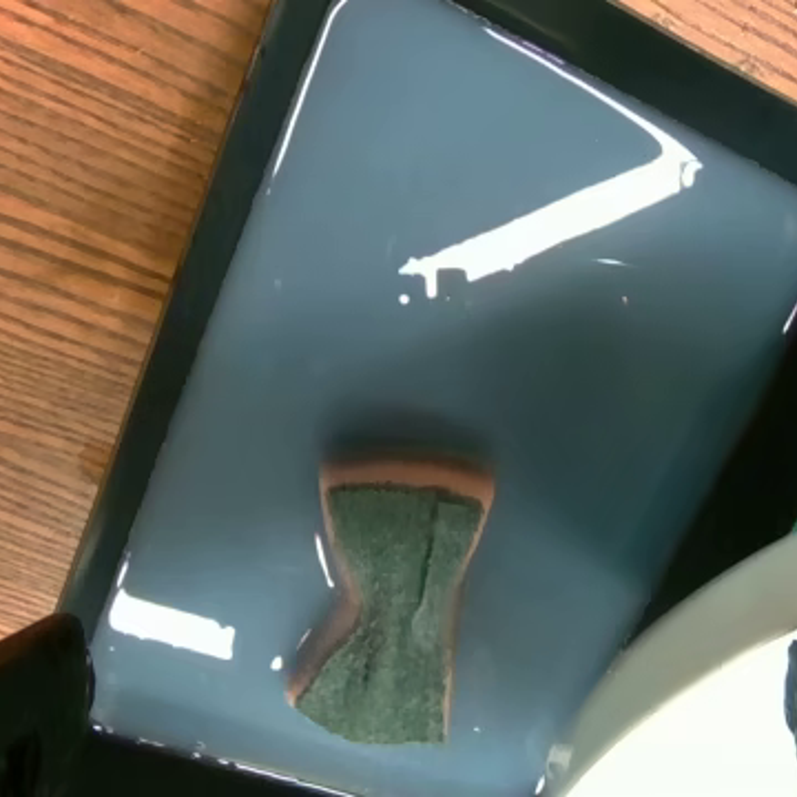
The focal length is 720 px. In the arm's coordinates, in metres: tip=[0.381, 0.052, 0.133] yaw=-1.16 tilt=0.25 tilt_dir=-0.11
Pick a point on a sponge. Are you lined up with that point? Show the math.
Sponge: at (406, 508)
Going straight down, the gripper lands at: (385, 405)
Offset right in the picture ≈ 0.005 m
Offset up in the picture ≈ -0.024 m
Picture right, in the arm's axes = (cos(yaw), sin(yaw)) = (cos(-1.16), sin(-1.16)) = (0.399, -0.917)
Picture up, in the arm's axes = (-sin(yaw), cos(yaw)) = (0.917, 0.399)
Move = offset right · picture right + offset up · picture up = 0.005 · (0.399, -0.917) + (-0.024) · (0.917, 0.399) = (-0.020, -0.014) m
Target = tip + move = (0.381, 0.052) + (-0.020, -0.014) = (0.361, 0.038) m
Distance to move = √((-0.020)² + (-0.014)²) = 0.024 m
Lined up (within 0.02 m)? 0.024 ≥ 0.02, so no
